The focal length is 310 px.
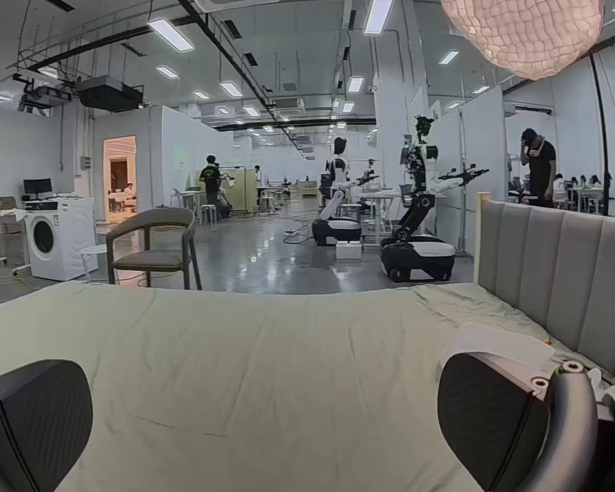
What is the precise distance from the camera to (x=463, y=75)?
7802 millimetres

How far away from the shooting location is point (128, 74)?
22.100 feet

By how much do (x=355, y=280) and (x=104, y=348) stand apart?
8.090ft

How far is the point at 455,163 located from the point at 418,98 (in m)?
1.119

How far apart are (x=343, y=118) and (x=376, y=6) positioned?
4.450 meters

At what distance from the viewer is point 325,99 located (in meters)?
8.070

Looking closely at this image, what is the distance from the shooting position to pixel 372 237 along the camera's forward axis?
4585 mm

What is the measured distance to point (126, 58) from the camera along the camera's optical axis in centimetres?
652.7

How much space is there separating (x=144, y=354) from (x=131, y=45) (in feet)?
29.641

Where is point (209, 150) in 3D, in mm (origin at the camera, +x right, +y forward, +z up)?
(-2820, 8339, 2756)

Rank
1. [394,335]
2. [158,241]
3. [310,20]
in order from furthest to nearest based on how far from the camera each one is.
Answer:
[310,20]
[158,241]
[394,335]

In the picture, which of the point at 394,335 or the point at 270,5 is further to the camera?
the point at 270,5

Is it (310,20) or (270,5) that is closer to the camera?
(270,5)

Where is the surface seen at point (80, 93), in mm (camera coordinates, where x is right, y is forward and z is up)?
(-5309, 5312, 3491)

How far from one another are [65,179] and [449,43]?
11.062 m

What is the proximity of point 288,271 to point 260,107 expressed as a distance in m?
6.353

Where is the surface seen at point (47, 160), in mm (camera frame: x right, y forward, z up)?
(-6826, 5964, 2074)

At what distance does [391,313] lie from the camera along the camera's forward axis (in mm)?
1038

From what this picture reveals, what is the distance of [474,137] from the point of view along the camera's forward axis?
297.4 centimetres

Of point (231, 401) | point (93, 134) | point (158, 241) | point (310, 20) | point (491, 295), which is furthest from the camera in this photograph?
point (93, 134)

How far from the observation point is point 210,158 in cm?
760.3

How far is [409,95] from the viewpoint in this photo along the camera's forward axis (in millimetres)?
5807

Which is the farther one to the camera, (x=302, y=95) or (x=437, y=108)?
(x=302, y=95)
